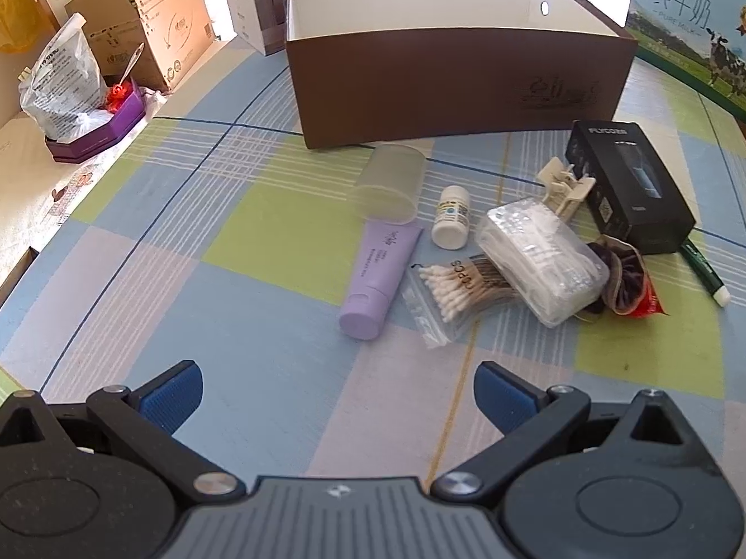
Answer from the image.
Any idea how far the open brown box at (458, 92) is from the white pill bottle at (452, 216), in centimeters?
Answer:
Around 13.2 centimeters
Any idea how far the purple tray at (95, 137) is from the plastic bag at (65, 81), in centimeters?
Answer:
Around 22.6 centimeters
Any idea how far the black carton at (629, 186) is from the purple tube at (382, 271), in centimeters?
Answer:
Around 22.0 centimeters
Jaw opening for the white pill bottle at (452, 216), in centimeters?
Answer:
Around 2.7 centimeters
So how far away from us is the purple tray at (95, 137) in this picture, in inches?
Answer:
Around 35.6 inches
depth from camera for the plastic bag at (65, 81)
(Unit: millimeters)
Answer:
Around 894 millimeters
